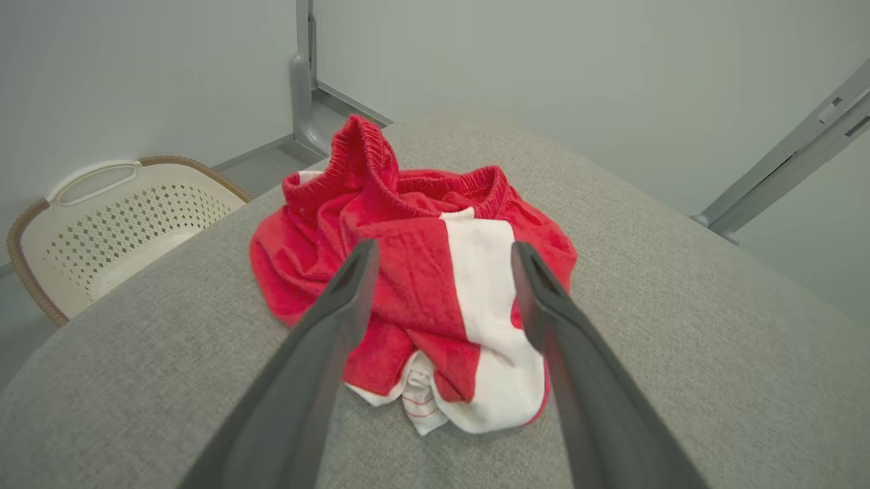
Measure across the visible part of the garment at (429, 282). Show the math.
True size ≈ 16.9 cm
Opposite edges: (317, 172), (546, 396)
Apparent size = sqrt((546 - 317)^2 + (396 - 172)^2) = 320 px
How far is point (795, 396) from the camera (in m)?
0.221
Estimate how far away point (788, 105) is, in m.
0.477
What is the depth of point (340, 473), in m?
0.146
